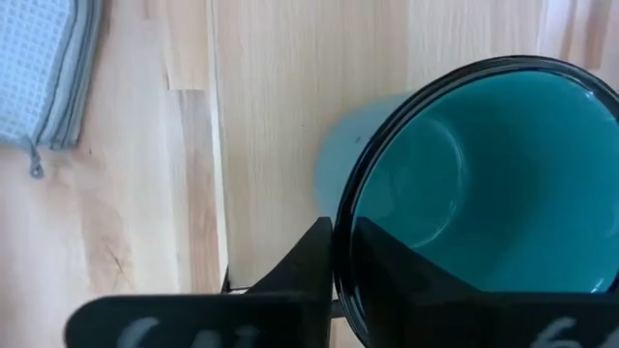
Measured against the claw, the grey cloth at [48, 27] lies left.
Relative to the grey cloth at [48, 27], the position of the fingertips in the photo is lower.
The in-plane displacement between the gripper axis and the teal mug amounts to 7.5 centimeters right and 0.6 centimeters up.
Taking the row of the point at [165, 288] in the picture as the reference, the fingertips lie above it.
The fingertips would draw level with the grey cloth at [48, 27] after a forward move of 18.6 centimeters.
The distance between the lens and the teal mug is 16.5 centimeters.
